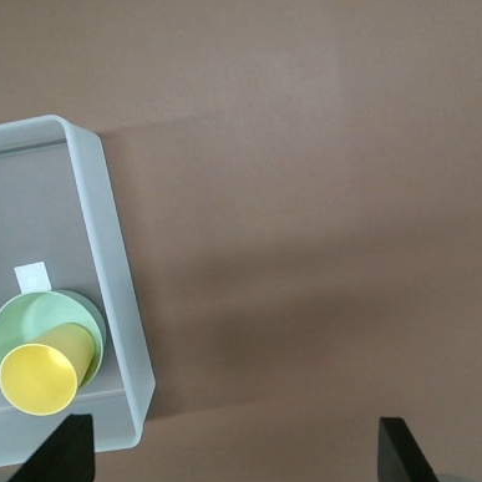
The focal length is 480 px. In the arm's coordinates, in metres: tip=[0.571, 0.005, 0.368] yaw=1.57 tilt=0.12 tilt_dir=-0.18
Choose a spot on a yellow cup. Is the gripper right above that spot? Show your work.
Yellow cup: at (41, 374)
Spot straight below the gripper: (267, 228)
Error right in the picture: about -0.223 m
Error up in the picture: about -0.126 m
Picture right, in the arm's axes = (cos(yaw), sin(yaw)) = (cos(1.57), sin(1.57)) = (0.001, 1.000)
Picture up, in the arm's axes = (-sin(yaw), cos(yaw)) = (-1.000, 0.001)
Move = error right * picture right + error up * picture up = -0.223 * (0.001, 1.000) + (-0.126) * (-1.000, 0.001) = (0.126, -0.223) m
Target = tip + move = (0.571, 0.005) + (0.126, -0.223) = (0.697, -0.218) m
Length of the move = sqrt(0.126^2 + (-0.223)^2) = 0.256 m
Lined up (within 0.02 m)? 0.256 >= 0.02, so no
